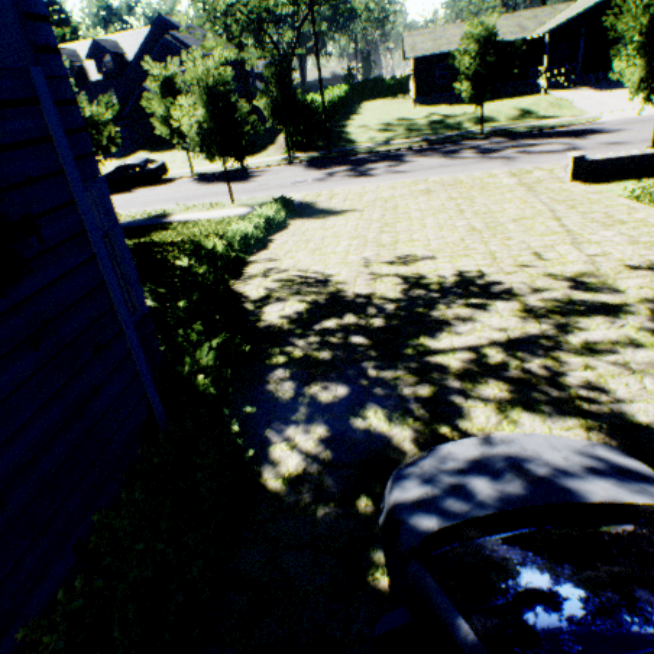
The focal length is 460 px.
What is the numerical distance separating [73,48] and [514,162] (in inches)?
2007

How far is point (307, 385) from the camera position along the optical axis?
6.22 meters

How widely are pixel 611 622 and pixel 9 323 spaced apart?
11.5ft

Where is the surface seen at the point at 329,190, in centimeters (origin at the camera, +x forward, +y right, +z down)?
(2076, 6, -626)

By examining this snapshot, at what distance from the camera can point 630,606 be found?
2.07 m

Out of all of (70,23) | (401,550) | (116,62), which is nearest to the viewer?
(401,550)

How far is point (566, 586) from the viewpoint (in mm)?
2251

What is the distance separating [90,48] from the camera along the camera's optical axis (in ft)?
143

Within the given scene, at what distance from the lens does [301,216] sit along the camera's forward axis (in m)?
17.0

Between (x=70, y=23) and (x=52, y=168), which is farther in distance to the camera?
(x=70, y=23)

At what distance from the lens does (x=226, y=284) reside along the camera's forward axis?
8752 mm

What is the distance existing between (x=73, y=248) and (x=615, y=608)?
3.90 metres

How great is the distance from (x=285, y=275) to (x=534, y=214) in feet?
23.2

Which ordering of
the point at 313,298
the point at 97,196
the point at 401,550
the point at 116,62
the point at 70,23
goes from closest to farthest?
the point at 401,550, the point at 97,196, the point at 313,298, the point at 116,62, the point at 70,23

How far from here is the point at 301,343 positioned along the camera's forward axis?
23.7 ft

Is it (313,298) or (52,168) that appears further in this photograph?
(313,298)

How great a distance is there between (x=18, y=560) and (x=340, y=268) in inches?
312

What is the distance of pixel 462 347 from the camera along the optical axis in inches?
257

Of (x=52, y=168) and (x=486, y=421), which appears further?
(x=486, y=421)

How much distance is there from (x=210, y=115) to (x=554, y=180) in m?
13.4

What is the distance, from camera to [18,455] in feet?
9.55

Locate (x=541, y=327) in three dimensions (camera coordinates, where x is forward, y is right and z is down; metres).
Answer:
(6.73, 3.03, -0.01)

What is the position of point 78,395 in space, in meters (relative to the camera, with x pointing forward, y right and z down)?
(3.47, -1.90, 0.52)
